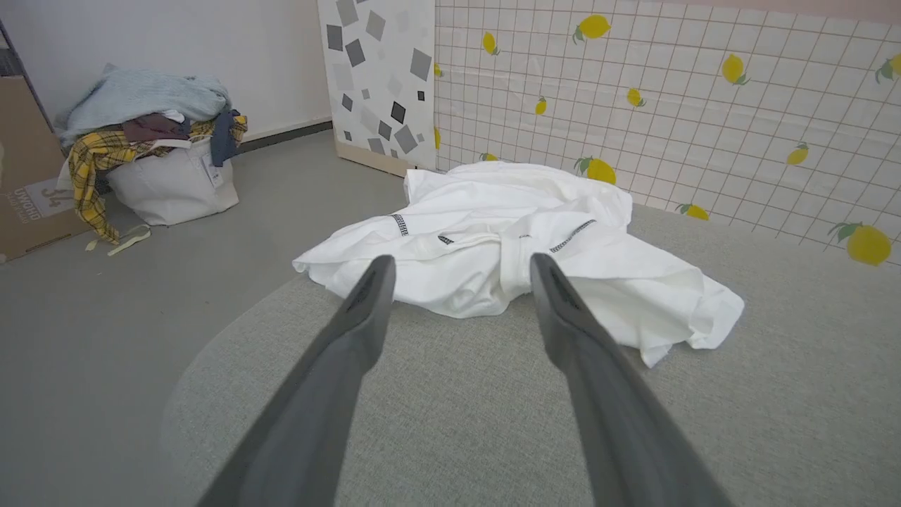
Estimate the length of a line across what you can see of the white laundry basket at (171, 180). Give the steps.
Physical span ≈ 26.8 cm
Edge pixels: (161, 140), (182, 221)
Apparent span = √((182 − 161)² + (221 − 140)²) = 84 px
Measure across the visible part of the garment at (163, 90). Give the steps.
Physical span ≈ 42.3 cm
Edge pixels: (71, 108), (218, 81)
Apparent span = √((218 − 71)² + (108 − 81)²) = 149 px
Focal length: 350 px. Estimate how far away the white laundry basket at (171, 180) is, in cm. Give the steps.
Distance = focal length × physical span ÷ apparent span = 350 × 26.8 ÷ 84 = 111.7 cm
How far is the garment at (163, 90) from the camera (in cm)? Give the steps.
Distance = focal length × physical span ÷ apparent span = 350 × 42.3 ÷ 149 = 99.4 cm
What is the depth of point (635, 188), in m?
0.930
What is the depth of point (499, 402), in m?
0.224
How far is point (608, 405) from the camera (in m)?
0.061
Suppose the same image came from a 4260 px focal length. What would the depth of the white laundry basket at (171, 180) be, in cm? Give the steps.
Distance = focal length × physical span ÷ apparent span = 4260 × 26.8 ÷ 84 = 1359.1 cm
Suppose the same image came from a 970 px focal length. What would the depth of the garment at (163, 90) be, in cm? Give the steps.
Distance = focal length × physical span ÷ apparent span = 970 × 42.3 ÷ 149 = 275.4 cm
